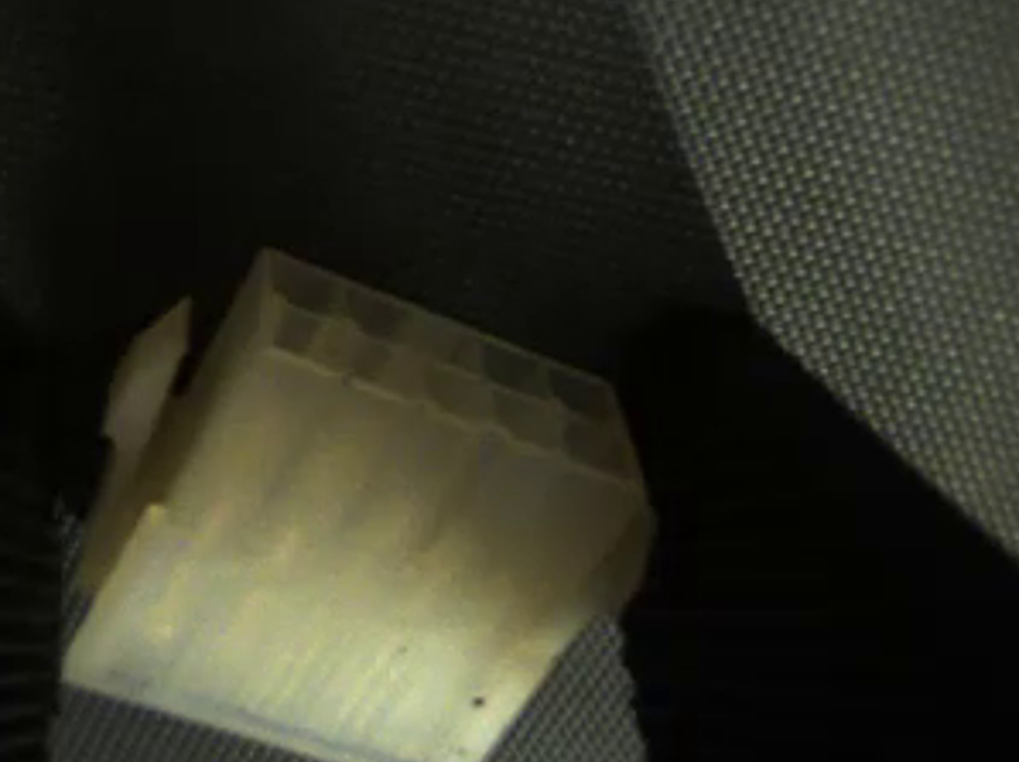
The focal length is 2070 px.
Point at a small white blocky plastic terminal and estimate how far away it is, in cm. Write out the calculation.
Location: (353, 541)
Endpoints: (294, 751), (426, 316)
Size in the image = sqrt((426 - 294)^2 + (751 - 316)^2) = 455 px
True size: about 2.6 cm
Depth = focal length * true size / size in the image = 2070 * 2.6 / 455 = 11.8 cm
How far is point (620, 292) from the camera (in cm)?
12.4
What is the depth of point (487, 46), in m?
0.12
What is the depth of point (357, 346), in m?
0.11
